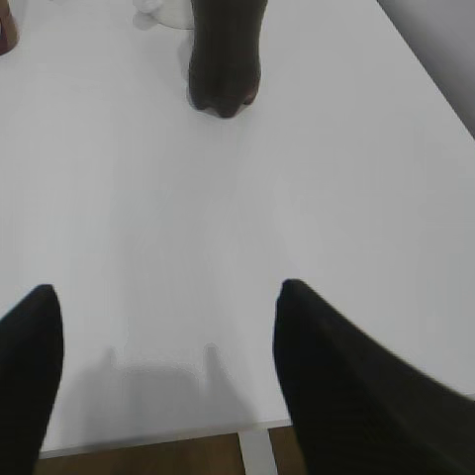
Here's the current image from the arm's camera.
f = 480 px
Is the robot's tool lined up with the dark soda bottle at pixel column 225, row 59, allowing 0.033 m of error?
no
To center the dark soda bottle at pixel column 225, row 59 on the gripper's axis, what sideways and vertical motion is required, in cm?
right: 4.6 cm, up: 3.2 cm
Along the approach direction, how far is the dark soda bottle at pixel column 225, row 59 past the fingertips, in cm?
27.6 cm
